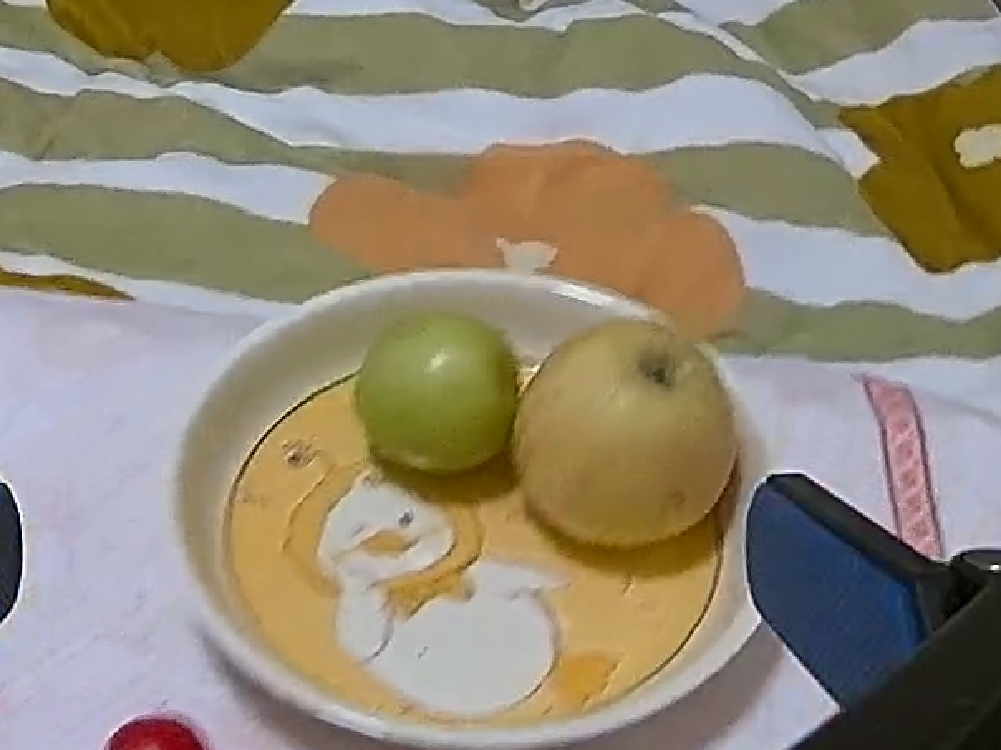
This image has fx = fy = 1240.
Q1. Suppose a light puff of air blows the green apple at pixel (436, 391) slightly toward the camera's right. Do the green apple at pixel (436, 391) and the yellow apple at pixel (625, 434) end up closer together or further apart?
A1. Closer together

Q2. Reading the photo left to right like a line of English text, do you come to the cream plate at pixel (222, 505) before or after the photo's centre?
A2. Before

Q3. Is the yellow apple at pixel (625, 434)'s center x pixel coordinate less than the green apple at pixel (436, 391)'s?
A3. No

